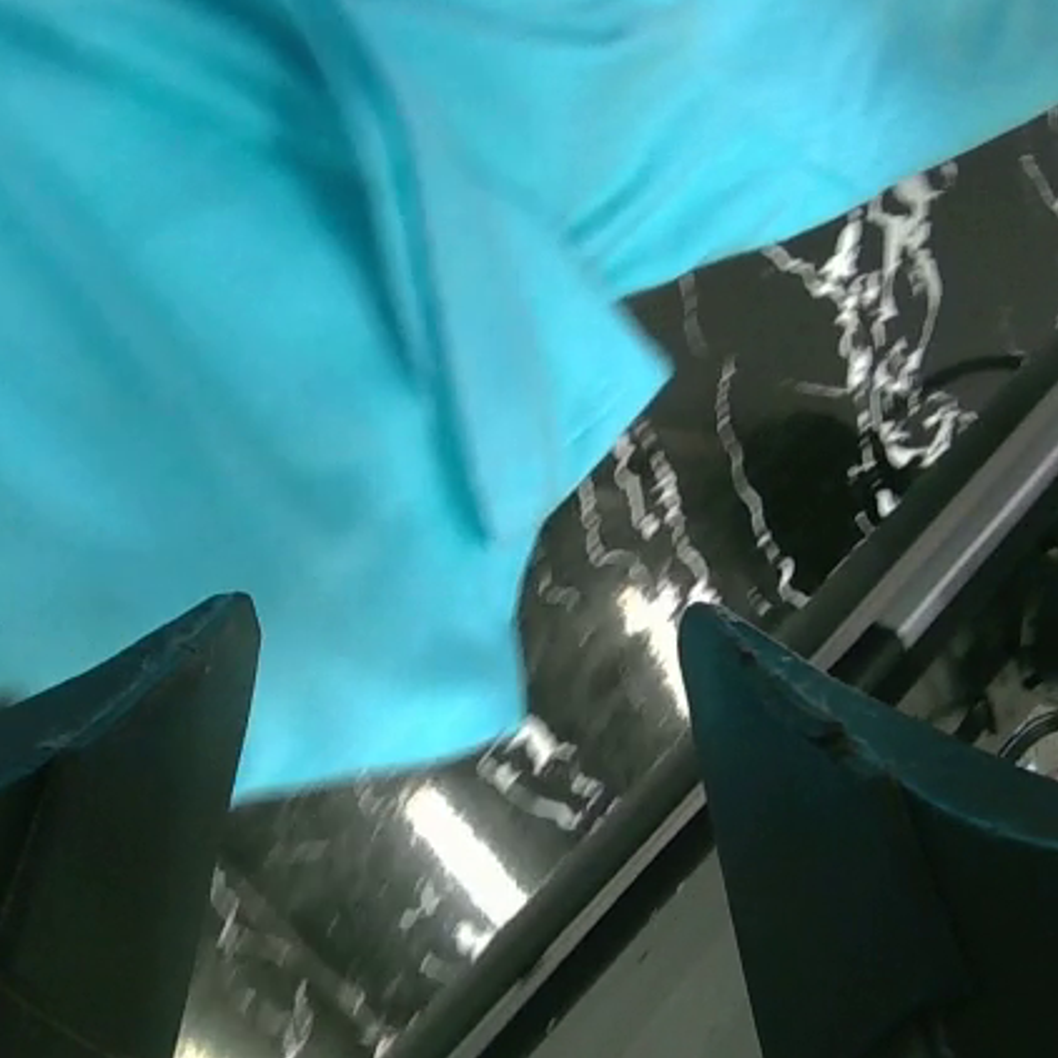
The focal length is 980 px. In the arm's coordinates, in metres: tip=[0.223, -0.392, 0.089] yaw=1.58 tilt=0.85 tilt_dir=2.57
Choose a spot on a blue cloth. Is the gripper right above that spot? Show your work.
Blue cloth: pixel (156, 251)
Going straight down, the gripper lands at: (309, 551)
Gap right in the image ≈ -0.025 m
Gap up in the image ≈ 0.059 m
Image right, in the arm's axes = (cos(yaw), sin(yaw)) = (cos(1.58), sin(1.58)) = (-0.009, 1.000)
Image up, in the arm's axes = (-sin(yaw), cos(yaw)) = (-1.000, -0.009)
Move = gap right × image right + gap up × image up = -0.025 × (-0.009, 1.000) + 0.059 × (-1.000, -0.009) = (-0.059, -0.026) m
New position = tip + move = (0.223, -0.392) + (-0.059, -0.026) = (0.164, -0.418) m
Distance to move = √((-0.059)² + (-0.026)²) = 0.064 m
Lined up (within 0.02 m)? 0.064 ≥ 0.02, so no
